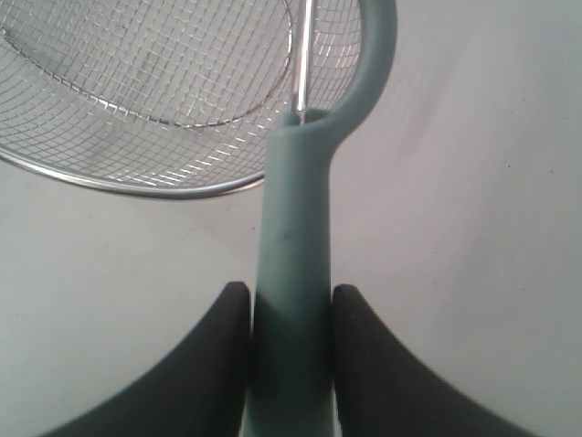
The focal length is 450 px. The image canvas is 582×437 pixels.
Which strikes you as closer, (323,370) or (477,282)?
(323,370)

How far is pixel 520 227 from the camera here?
262mm

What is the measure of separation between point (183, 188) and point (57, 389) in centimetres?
16.4

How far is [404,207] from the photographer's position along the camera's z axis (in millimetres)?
268

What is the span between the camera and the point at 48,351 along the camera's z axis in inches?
11.39

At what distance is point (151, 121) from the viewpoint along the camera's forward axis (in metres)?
0.279

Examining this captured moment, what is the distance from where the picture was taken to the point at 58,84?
11.14 inches

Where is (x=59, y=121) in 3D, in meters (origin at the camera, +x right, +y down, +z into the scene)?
(-0.145, -0.061, 0.283)

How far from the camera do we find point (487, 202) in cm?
26.3

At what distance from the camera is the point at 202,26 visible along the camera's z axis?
27.3cm

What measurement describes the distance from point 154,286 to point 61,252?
0.064 metres

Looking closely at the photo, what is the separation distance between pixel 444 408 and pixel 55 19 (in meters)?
0.315

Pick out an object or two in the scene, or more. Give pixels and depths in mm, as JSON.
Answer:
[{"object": "peeler", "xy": [291, 228], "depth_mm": 111}]

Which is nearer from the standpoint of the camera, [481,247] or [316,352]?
[316,352]

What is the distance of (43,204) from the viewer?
287 millimetres

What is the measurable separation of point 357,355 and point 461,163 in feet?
0.686

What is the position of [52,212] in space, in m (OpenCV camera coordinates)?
(-0.151, -0.004, 0.287)

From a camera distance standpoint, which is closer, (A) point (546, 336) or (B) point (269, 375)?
(B) point (269, 375)
